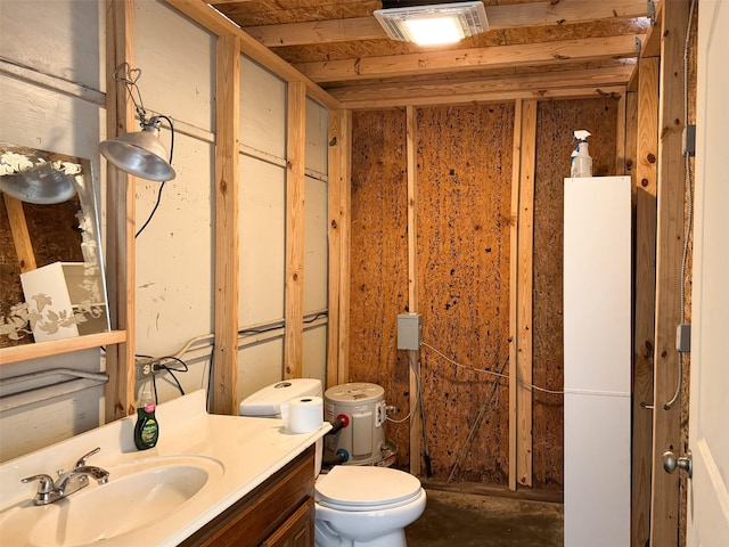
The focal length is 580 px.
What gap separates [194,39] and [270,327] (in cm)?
141

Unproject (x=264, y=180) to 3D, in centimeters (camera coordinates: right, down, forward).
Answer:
(-51, -48, 297)

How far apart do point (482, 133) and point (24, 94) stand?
2693mm

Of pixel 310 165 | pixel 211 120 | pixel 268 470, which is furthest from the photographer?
pixel 310 165

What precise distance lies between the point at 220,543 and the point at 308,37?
226cm

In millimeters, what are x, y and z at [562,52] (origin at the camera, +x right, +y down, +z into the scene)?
(1031, -1150, 3021)

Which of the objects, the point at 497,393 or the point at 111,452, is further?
the point at 497,393

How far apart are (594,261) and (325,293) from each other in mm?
1693

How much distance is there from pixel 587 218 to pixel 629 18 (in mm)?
917

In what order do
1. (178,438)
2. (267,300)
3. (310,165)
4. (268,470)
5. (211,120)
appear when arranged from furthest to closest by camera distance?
(310,165) > (267,300) > (211,120) > (178,438) > (268,470)

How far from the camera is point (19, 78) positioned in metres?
1.64

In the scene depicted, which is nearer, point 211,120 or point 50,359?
point 50,359

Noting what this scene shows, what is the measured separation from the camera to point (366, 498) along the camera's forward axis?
7.56 ft

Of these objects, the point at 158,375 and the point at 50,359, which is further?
the point at 158,375

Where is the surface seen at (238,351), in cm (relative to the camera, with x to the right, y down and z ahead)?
(-60, 37, 275)

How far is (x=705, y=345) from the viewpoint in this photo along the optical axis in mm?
1151

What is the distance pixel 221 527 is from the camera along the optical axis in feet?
4.87

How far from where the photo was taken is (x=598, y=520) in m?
2.77

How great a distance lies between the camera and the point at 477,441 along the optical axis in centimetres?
372

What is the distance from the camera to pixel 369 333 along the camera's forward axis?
12.8ft

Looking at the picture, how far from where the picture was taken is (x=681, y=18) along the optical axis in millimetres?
2043

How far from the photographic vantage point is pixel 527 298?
356cm

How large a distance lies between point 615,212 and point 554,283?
88cm
